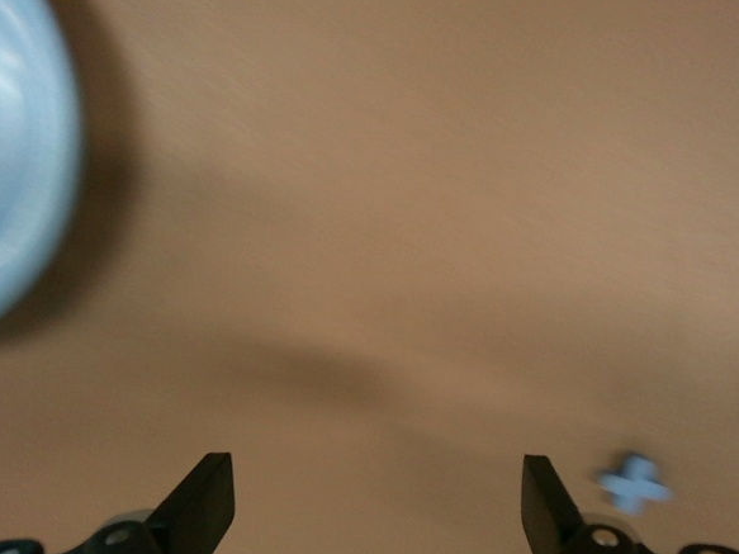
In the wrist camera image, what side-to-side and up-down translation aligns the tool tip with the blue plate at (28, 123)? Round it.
Left: 0.15 m, then up: 0.13 m.

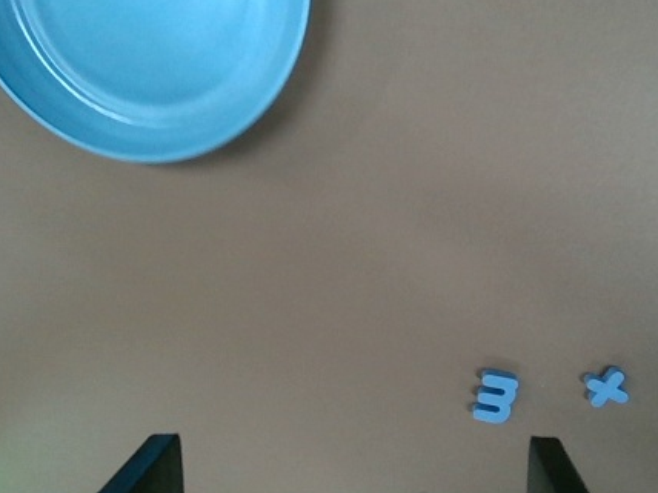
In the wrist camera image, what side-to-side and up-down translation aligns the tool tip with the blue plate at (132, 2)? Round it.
Left: 0.14 m, then up: 0.19 m.

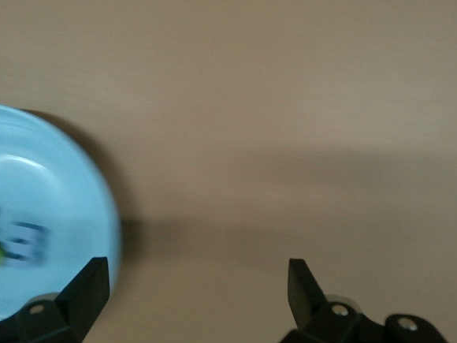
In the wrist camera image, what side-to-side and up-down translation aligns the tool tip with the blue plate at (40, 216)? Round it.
Left: 0.13 m, then up: 0.01 m.

